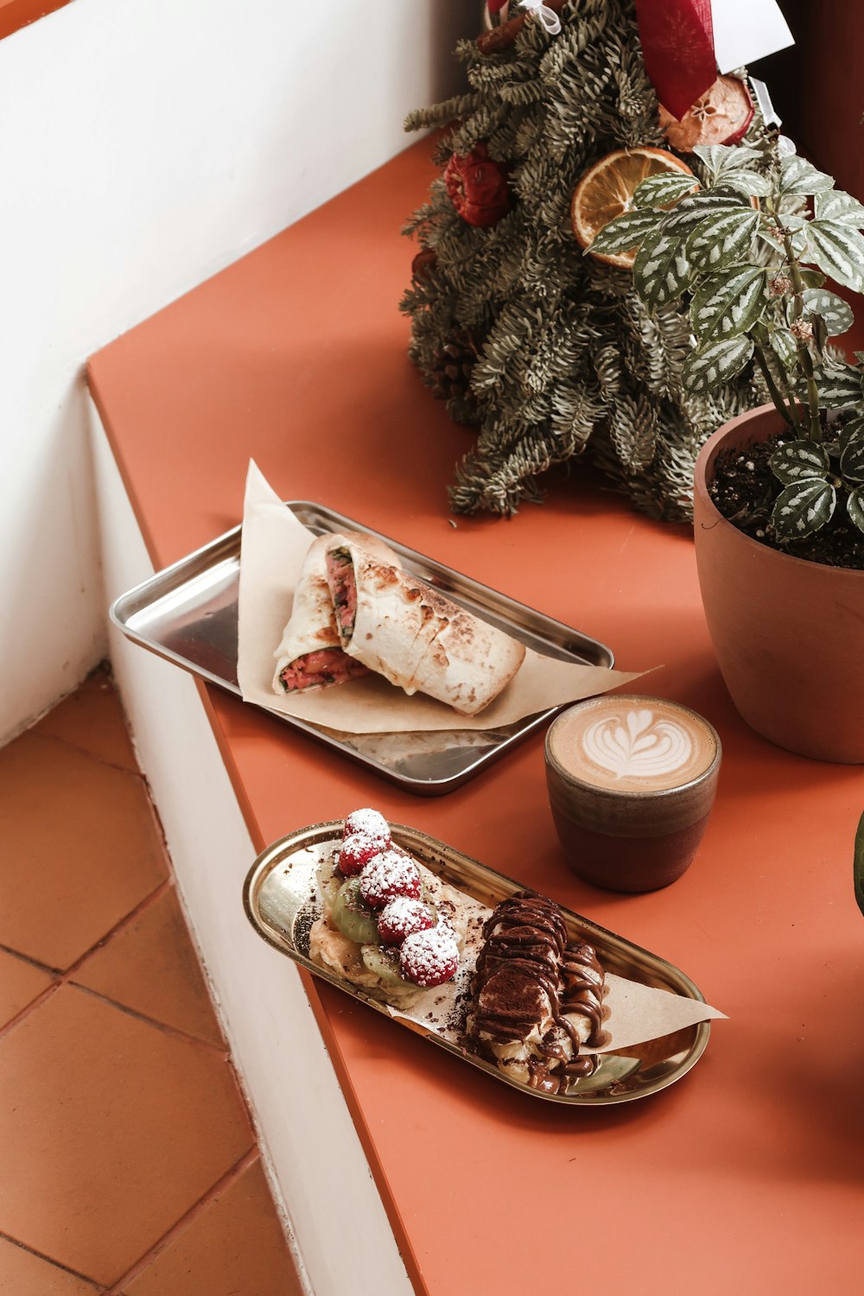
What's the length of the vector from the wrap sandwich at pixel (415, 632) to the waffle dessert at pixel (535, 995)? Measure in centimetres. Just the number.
22.4
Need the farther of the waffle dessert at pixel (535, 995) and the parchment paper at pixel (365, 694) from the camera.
parchment paper
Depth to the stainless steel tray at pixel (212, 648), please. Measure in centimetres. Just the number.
99.6
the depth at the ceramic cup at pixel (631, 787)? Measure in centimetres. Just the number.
82.2
